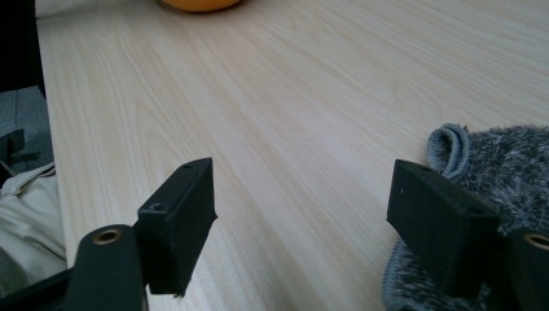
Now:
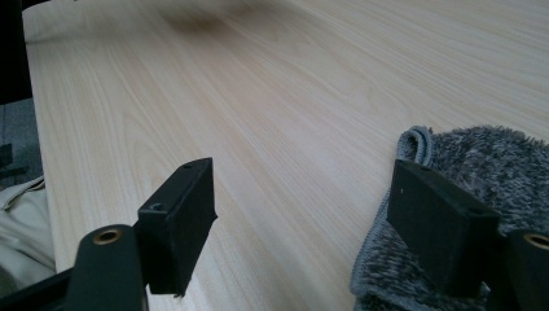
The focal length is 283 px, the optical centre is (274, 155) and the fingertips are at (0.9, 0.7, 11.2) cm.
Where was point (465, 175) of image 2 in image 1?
[507, 179]
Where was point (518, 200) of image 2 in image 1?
out of view
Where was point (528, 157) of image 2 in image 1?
out of view
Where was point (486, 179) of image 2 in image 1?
[534, 185]
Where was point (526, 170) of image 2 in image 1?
out of view
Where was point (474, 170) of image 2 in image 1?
[517, 174]
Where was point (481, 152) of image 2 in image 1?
[523, 154]
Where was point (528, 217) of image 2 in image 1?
out of view
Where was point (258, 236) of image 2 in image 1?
[277, 236]
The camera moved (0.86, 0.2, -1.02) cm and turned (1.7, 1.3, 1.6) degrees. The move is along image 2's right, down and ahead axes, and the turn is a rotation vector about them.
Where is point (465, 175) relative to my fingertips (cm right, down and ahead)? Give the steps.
In image 1: (507, 179)
Lens distortion: small
Corrected for the turn = (507, 179) rotated by (-1.7, -1.3, -1.6) degrees = (498, 181)
Shift in x = 498 - 465 = 33 px
Pixels from centre = 498 - 274 = 224 px
Depth = (focal length * move right - pixels from centre * move ahead) / shift = (283 * 0.86 - 224 * (-1.02)) / 33 = (243.38 - (-228.48)) / 33 = 471.86 / 33 = 14.3 cm
Right of the camera = (x - centre x) * depth / focal length = (465 - 274) * 14.3 / 283 = 9.7 cm
Down from the camera = (y - centre y) * depth / focal length = (175 - 155) * 14.3 / 283 = 1.0 cm
From the fingertips = (right, down, depth) - fingertips = (9.7, 1.0, 14.3) - (0.9, 0.7, 11.2) = (8.8, 0.3, 3.1) cm
Is that point where the fingertips would close? no
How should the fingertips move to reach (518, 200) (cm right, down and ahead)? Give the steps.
In image 1: out of view, so can't triangulate
Estimated depth: about 12.7 cm
Right of the camera: about 11.1 cm
Down from the camera: about 2.0 cm
From the fingertips = (right, down, depth) - fingertips = (11.1, 2.0, 12.7) - (0.9, 0.7, 11.2) = (10.2, 1.3, 1.5) cm
Is that point where the fingertips would close? no
